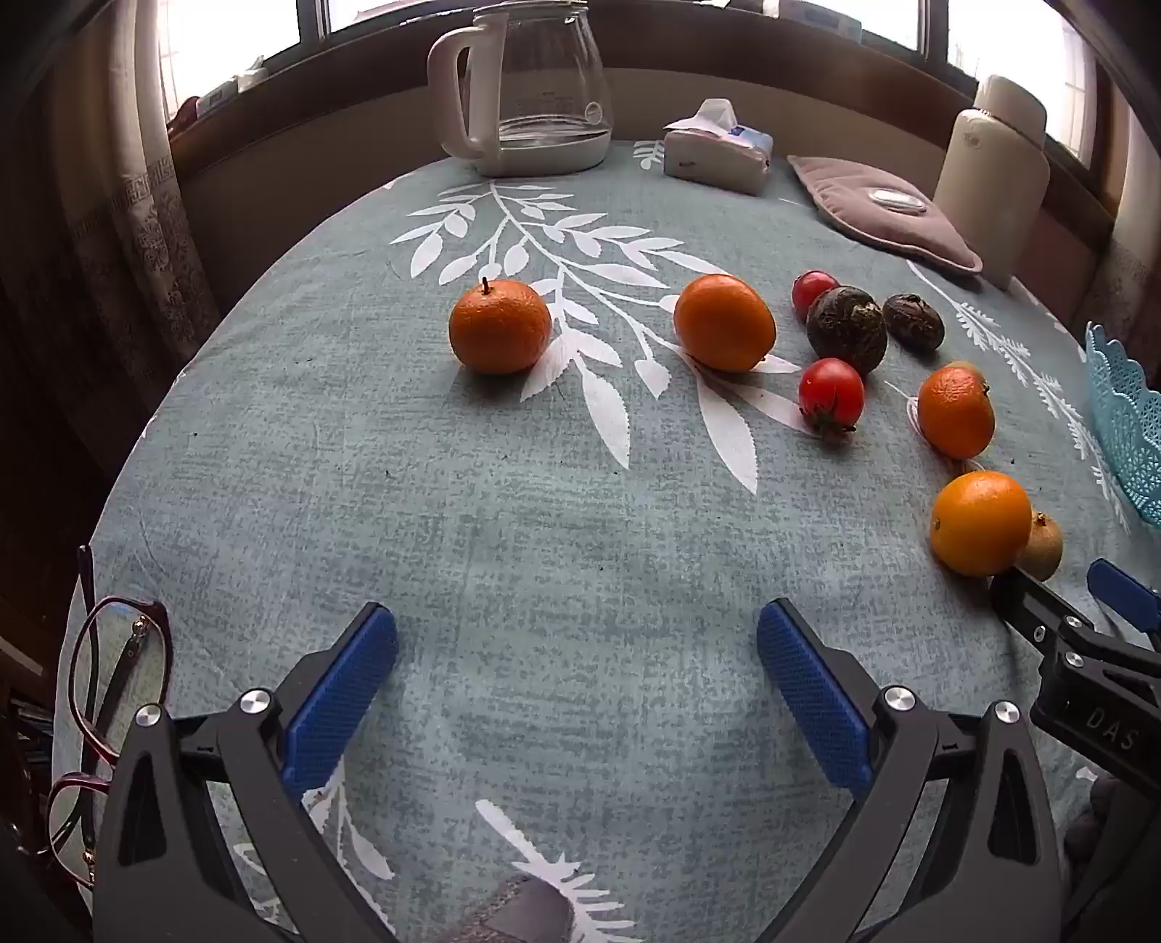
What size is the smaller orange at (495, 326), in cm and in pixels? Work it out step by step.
Actual span ≈ 3.8 cm
Endpoints: (448, 326), (551, 326)
Apparent span = 551 - 448 = 103 px
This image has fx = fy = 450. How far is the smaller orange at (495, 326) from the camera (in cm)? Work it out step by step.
Depth = focal length × actual span / apparent span = 450 × 3.8 / 103 = 16.6 cm
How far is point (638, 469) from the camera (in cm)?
14.1
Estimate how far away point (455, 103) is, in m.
0.260
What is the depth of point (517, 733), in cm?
9.3
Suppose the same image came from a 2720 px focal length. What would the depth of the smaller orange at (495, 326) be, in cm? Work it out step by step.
Depth = focal length × actual span / apparent span = 2720 × 3.8 / 103 = 100.3 cm
